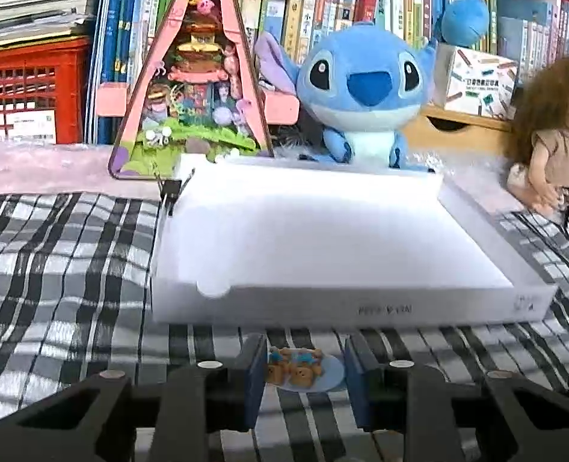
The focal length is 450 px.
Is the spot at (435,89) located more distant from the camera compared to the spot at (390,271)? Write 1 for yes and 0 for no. 1
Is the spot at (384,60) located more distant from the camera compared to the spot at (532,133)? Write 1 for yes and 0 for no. 0
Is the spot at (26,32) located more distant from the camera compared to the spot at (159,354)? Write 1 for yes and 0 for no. 1
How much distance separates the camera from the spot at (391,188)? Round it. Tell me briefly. Around 49 centimetres.
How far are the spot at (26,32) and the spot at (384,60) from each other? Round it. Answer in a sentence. It comes to 41 centimetres.
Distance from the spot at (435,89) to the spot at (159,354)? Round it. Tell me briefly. About 55 centimetres.
